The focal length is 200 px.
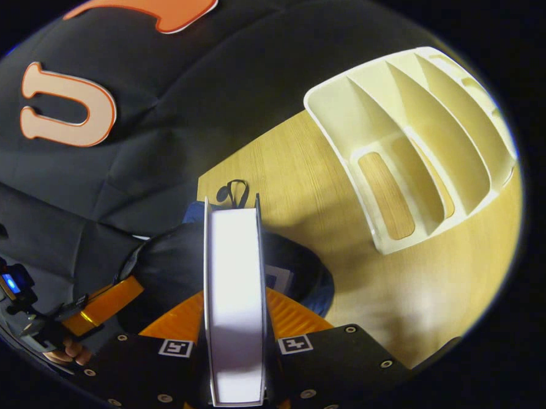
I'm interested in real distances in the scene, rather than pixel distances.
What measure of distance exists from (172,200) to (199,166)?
203 mm

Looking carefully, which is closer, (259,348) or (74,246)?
(259,348)

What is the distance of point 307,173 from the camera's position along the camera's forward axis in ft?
1.42

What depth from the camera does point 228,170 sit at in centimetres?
59.7

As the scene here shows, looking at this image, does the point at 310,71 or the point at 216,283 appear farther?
the point at 310,71

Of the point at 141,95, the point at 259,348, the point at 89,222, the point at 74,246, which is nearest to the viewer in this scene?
the point at 259,348

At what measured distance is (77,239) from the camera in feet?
1.40

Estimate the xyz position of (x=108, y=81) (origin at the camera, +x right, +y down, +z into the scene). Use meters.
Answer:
(-0.279, -0.270, 0.191)

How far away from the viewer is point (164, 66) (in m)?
0.22

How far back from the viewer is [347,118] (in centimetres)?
28.2

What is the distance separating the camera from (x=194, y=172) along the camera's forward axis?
0.63m

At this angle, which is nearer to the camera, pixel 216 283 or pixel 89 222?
pixel 216 283

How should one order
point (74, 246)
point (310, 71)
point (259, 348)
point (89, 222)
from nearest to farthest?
point (259, 348) → point (310, 71) → point (74, 246) → point (89, 222)

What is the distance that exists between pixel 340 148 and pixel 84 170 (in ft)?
2.24

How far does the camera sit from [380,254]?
0.978 feet

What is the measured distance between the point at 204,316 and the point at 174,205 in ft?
2.29

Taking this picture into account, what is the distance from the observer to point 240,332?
0.09 m

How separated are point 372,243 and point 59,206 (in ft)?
3.10

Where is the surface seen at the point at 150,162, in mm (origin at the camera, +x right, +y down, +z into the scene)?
(-355, -145, 488)

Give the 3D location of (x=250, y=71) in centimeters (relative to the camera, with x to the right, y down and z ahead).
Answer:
(-2.5, -29.5, 30.0)

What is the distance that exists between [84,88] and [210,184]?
0.51 m

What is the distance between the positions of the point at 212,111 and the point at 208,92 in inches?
2.49

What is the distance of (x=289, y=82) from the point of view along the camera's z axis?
0.35 meters
